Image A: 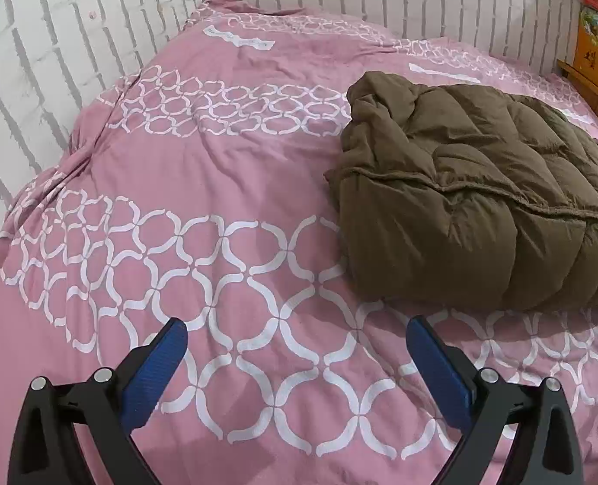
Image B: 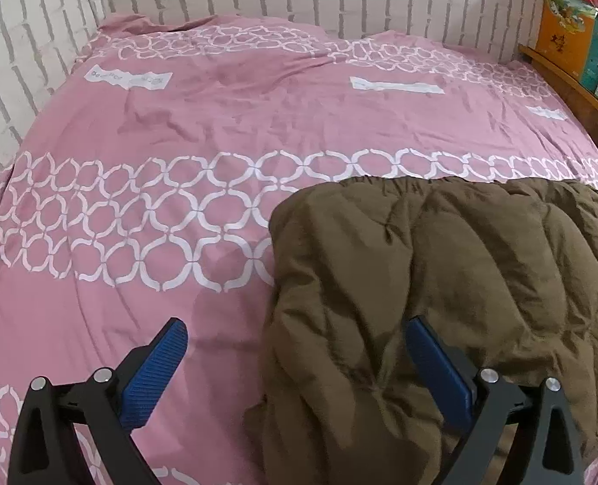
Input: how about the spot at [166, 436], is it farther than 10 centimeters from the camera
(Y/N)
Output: Y.
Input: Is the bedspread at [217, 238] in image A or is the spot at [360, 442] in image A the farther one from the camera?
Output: The bedspread at [217, 238] in image A.
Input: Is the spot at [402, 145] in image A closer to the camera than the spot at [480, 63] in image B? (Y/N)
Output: Y.
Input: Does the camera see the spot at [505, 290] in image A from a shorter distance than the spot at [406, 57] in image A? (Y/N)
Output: Y.
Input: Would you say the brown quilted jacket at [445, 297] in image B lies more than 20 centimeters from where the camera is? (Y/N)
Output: N.
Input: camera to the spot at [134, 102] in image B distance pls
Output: 35.4 centimeters.
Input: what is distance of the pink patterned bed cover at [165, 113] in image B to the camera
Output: 35.2 centimeters.
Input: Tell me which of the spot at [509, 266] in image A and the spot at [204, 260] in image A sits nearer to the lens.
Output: The spot at [509, 266] in image A.
